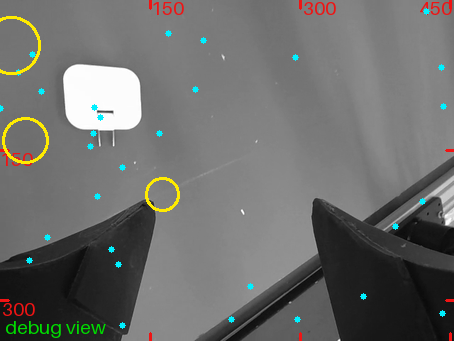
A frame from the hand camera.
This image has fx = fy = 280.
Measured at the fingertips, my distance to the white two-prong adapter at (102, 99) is 18 cm.
